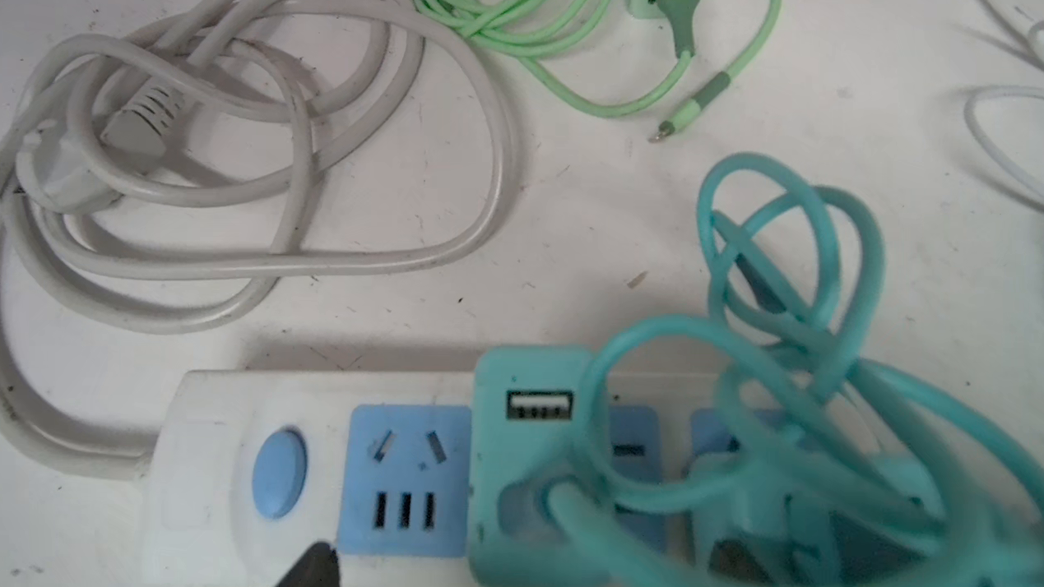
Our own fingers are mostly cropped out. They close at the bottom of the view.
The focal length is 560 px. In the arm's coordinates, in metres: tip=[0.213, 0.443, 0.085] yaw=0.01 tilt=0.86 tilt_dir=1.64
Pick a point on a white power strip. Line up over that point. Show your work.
White power strip: pixel (213, 543)
Going straight down, the gripper lands at: (521, 567)
Error right in the picture ≈ -0.080 m
Error up in the picture ≈ 0.001 m
Picture right, in the arm's axes = (cos(yaw), sin(yaw)) = (cos(0.01), sin(0.01)) = (1.000, 0.010)
Picture up, in the arm's axes = (-sin(yaw), cos(yaw)) = (-0.010, 1.000)
Move = error right × picture right + error up × picture up = -0.080 × (1.000, 0.010) + 0.001 × (-0.010, 1.000) = (-0.080, 0.000) m
Target = tip + move = (0.213, 0.443) + (-0.080, 0.000) = (0.133, 0.443) m
Length of the move = √((-0.080)² + 0.000²) = 0.080 m
Lined up before the move (within 0.02 m)? 0.080 ≥ 0.02, so no
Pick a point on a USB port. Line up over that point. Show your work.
USB port: pixel (548, 406)
Going straight down, the gripper lands at: (521, 567)
Error right in the picture ≈ 0.005 m
Error up in the picture ≈ 0.025 m
Picture right, in the arm's axes = (cos(yaw), sin(yaw)) = (cos(0.01), sin(0.01)) = (1.000, 0.010)
Picture up, in the arm's axes = (-sin(yaw), cos(yaw)) = (-0.010, 1.000)
Move = error right × picture right + error up × picture up = 0.005 × (1.000, 0.010) + 0.025 × (-0.010, 1.000) = (0.005, 0.025) m
Target = tip + move = (0.213, 0.443) + (0.005, 0.025) = (0.218, 0.468) m
Length of the move = √(0.005² + 0.025²) = 0.025 m
Lined up before the move (within 0.02 m)? 0.025 ≥ 0.02, so no
